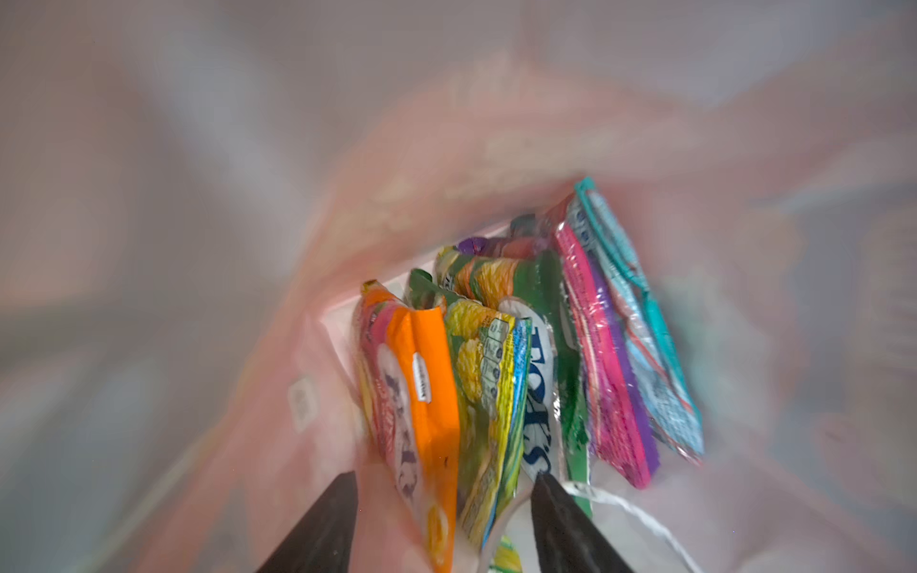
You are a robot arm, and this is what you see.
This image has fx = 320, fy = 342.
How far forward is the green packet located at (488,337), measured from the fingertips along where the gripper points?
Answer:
6.6 cm
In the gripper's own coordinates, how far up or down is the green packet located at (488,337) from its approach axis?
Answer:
up by 0.5 cm
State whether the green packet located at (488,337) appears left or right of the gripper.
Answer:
right
